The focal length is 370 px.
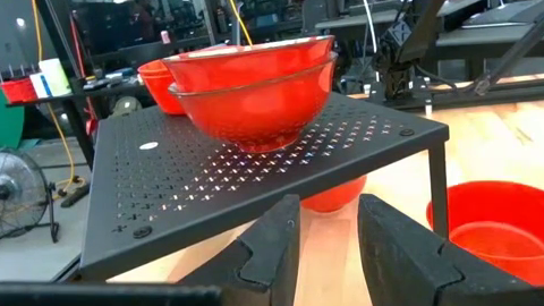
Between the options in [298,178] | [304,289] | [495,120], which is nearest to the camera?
[298,178]

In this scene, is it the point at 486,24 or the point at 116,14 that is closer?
the point at 486,24

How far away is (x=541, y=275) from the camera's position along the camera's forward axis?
0.269 m

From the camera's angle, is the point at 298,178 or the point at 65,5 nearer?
the point at 298,178

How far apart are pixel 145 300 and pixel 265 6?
8.862 feet

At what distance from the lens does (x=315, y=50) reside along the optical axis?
224 mm

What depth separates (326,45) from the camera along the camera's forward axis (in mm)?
232

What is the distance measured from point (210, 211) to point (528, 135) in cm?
55.1

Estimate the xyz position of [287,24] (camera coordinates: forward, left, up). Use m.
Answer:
(2.541, -0.109, 0.898)

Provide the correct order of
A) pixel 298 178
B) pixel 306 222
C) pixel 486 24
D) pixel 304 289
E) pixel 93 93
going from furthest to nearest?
1. pixel 93 93
2. pixel 486 24
3. pixel 306 222
4. pixel 304 289
5. pixel 298 178

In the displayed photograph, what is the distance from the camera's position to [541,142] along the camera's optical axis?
0.511 meters

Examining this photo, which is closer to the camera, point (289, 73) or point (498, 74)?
point (289, 73)

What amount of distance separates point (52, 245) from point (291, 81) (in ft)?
6.500

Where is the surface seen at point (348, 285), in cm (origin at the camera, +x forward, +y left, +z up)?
(34.0, -7.2, -12.3)

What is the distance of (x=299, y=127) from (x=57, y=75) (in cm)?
177.4

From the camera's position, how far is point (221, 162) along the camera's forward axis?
0.262 m

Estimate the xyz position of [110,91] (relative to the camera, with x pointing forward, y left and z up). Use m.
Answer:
(1.620, 0.692, 0.266)

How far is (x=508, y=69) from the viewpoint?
635mm

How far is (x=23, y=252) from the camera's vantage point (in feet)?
5.947

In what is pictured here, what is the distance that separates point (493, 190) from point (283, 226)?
357 millimetres

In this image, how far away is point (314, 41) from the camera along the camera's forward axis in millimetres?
221

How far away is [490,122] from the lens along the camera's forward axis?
612 millimetres

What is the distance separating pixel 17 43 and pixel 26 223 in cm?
138.4
